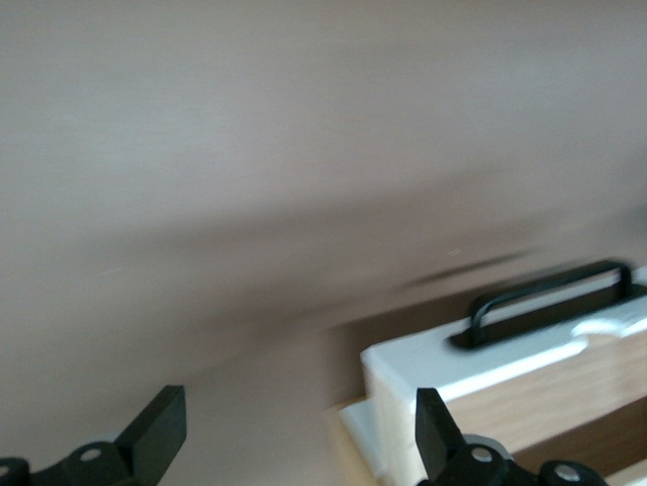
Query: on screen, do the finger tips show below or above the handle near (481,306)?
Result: The finger tips appear below the handle near (481,306) in the photo.
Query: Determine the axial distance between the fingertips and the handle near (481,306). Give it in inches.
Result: 5.9 in forward.
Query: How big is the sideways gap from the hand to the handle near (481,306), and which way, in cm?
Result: Roughly 13.5 cm right.
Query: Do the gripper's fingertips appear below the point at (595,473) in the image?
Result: No.
